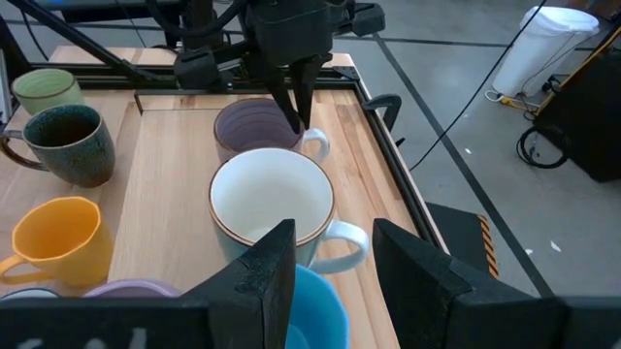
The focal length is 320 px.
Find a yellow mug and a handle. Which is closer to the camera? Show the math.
Yellow mug: at (61, 234), depth ≈ 41.9 cm
Handle: at (16, 260), depth ≈ 35.5 cm
Comparison: 35.5 < 41.9
Answer: handle
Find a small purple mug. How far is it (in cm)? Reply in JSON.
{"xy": [130, 287], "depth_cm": 20.8}
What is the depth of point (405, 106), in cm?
221.3
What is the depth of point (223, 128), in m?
0.31
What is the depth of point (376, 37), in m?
2.86
